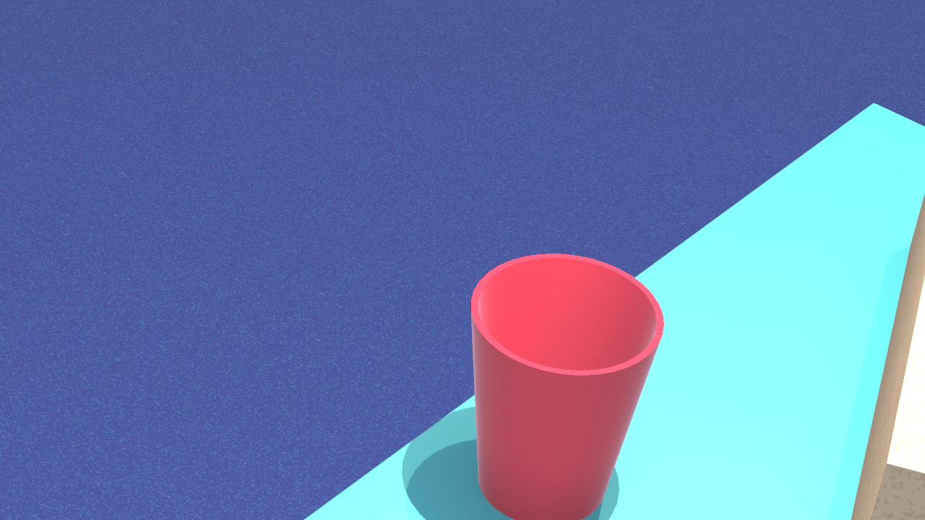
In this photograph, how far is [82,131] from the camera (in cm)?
273.9

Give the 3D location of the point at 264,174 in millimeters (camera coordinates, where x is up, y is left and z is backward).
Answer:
(112, 260, -2697)

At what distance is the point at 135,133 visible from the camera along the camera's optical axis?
2.746m

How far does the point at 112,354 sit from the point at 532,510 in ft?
5.128

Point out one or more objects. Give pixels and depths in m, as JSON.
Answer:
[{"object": "cup", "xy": [549, 411], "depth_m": 0.835}]

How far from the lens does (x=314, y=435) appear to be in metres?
2.301

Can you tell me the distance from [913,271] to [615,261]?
5.574ft

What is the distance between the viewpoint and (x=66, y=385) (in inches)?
91.76

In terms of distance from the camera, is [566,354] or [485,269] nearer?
[566,354]

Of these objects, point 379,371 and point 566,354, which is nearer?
point 566,354

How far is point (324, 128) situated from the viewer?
2797 millimetres

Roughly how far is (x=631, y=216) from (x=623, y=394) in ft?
6.123

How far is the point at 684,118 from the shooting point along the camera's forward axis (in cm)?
290.0

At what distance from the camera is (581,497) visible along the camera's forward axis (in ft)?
2.882

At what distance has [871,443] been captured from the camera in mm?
895

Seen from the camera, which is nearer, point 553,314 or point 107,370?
point 553,314

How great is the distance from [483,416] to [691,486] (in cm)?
11.1

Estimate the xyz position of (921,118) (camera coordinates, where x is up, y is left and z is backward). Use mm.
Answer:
(203, -661, -2955)
